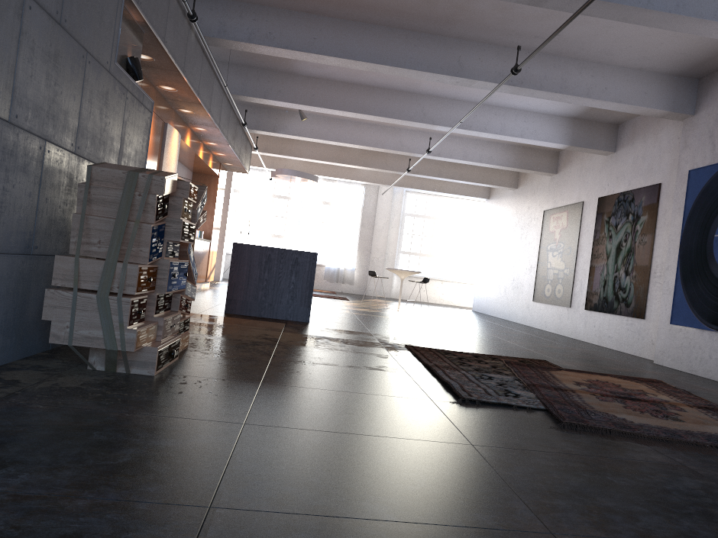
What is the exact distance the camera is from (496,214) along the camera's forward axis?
19592 mm

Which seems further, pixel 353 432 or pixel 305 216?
pixel 305 216

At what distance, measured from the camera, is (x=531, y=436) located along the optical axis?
3.61 m

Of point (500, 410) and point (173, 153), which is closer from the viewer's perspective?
point (500, 410)

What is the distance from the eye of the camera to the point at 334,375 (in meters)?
4.97

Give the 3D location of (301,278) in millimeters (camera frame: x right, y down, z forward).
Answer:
(-782, 136, 9263)

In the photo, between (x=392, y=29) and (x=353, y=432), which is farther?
(x=392, y=29)

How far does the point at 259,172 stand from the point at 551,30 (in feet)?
51.6

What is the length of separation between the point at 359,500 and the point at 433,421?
148 cm

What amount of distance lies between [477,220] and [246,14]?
1609 centimetres

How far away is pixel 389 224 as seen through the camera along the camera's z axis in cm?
2315

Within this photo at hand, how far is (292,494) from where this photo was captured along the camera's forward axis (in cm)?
230

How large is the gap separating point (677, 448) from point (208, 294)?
1014 centimetres

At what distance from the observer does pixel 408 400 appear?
4.29m

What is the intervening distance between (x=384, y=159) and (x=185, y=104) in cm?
885

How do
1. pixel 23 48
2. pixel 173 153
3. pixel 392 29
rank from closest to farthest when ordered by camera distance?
pixel 23 48 < pixel 392 29 < pixel 173 153

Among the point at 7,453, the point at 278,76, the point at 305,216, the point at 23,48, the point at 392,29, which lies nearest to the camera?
the point at 7,453

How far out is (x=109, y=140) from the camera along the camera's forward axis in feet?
17.6

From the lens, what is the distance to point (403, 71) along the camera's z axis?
891 cm

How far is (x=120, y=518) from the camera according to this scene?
1943mm

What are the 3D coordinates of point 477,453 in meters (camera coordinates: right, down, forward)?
(0.55, 0.86, 3.12)

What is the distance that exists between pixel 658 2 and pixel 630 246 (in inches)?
220

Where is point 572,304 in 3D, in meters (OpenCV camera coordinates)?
(4.19, 0.69, 13.08)
